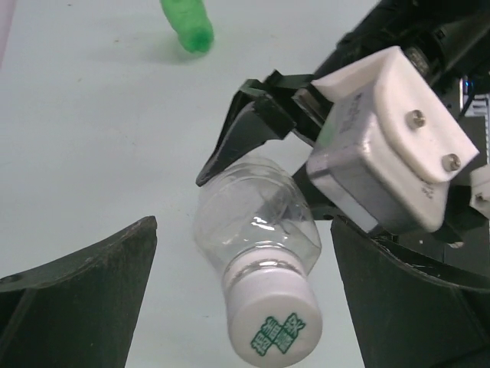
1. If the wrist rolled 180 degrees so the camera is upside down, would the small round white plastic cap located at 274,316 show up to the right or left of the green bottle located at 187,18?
Left.
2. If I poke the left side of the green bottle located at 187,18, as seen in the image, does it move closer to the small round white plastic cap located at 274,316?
Yes.
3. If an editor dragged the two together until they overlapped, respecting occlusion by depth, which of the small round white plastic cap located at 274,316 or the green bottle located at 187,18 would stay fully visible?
The small round white plastic cap.
